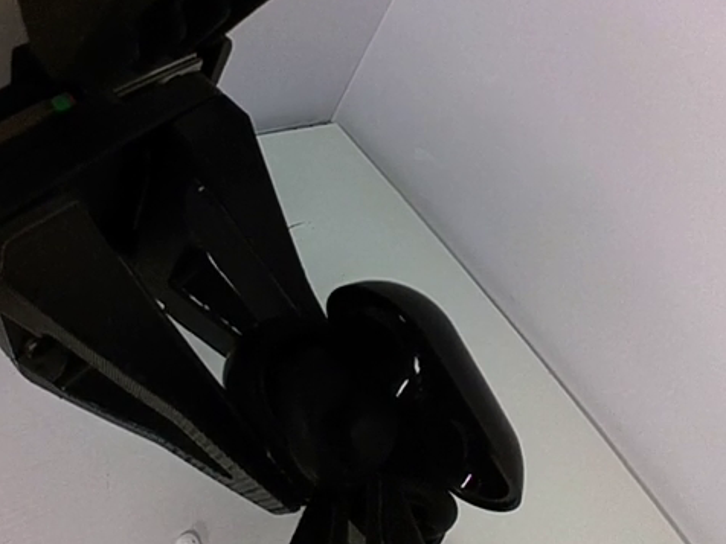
From the viewpoint of this photo, the open case at [334, 410] is 9.5 centimeters away.
From where the picture was taken, pixel [624, 157] is about 51.0 centimeters away.
Comparing pixel [549, 369] with pixel [229, 314], the nearer to the camera is pixel [229, 314].
In this photo, of pixel [667, 160] and pixel [311, 12], the one closer to the camera is pixel [667, 160].
Along the camera's viewing axis, pixel [301, 532] is 7.7 centimeters out.
The picture puts pixel [192, 378] at a depth of 9.2 centimeters.
